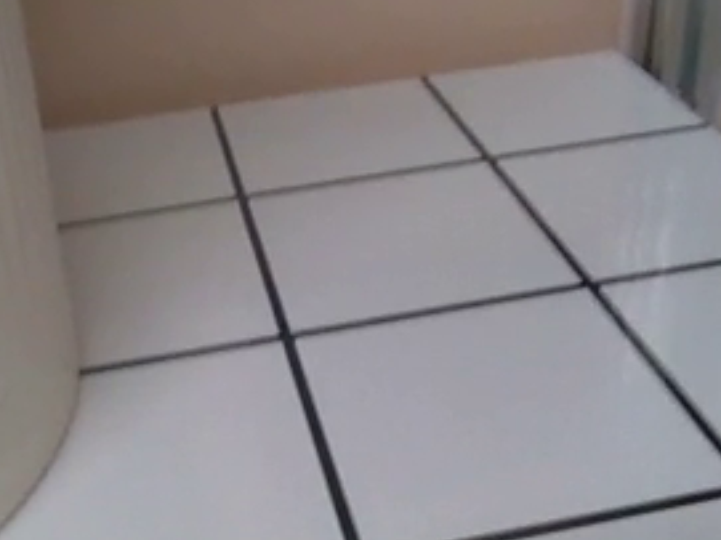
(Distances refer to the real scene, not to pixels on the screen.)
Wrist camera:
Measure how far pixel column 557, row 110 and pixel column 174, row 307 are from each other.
207 mm
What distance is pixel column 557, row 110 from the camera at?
469 mm
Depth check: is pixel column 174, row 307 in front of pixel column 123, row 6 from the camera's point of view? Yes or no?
Yes
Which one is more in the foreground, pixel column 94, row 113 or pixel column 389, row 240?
Pixel column 389, row 240
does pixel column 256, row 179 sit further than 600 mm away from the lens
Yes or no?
No
